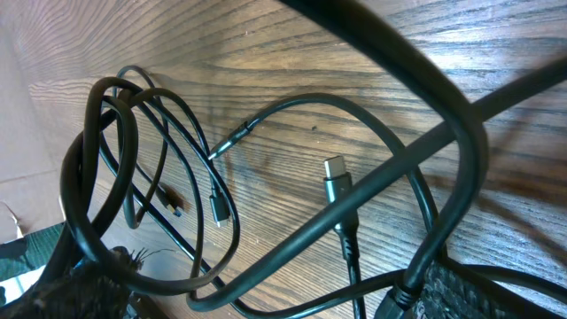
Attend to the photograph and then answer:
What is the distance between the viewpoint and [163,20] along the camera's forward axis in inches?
8.66

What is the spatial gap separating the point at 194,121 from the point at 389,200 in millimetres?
146

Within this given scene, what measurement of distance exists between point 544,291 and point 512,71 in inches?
3.20

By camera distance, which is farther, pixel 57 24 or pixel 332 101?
pixel 57 24

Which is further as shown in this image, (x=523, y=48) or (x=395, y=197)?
(x=395, y=197)

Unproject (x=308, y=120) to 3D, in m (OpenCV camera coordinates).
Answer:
(0.015, -0.020, 0.154)

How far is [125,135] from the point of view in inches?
3.79

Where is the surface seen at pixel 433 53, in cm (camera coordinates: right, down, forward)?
(5.7, -3.9, 10.6)

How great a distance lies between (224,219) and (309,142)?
4.15 inches

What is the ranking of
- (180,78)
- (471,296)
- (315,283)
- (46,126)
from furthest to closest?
(46,126) → (180,78) → (315,283) → (471,296)

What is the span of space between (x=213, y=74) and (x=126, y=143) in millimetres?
116

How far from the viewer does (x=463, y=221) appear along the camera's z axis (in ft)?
0.381

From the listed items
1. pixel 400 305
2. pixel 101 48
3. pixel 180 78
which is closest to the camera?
pixel 400 305

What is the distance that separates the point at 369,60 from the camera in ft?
0.404

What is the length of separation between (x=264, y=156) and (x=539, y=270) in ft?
0.460

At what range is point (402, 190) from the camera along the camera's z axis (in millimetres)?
130

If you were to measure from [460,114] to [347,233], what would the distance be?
0.064m

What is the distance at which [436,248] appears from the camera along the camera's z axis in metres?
0.087

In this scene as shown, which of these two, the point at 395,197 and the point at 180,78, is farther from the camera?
the point at 180,78

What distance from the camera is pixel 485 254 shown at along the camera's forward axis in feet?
0.376

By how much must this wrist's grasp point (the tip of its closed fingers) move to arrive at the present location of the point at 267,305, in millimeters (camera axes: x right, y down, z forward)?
(-11, 87, 142)

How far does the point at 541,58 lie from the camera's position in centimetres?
8.8

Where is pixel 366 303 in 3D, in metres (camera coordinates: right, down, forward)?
(0.049, 0.084, 0.165)

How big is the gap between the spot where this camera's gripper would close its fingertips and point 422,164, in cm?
7.3

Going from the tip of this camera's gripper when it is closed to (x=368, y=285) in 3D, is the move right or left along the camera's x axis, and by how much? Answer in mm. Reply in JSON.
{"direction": "right", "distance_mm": 34}

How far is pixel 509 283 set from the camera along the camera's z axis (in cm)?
11.1

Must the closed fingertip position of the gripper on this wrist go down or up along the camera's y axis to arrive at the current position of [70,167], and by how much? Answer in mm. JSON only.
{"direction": "up", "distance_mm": 32}
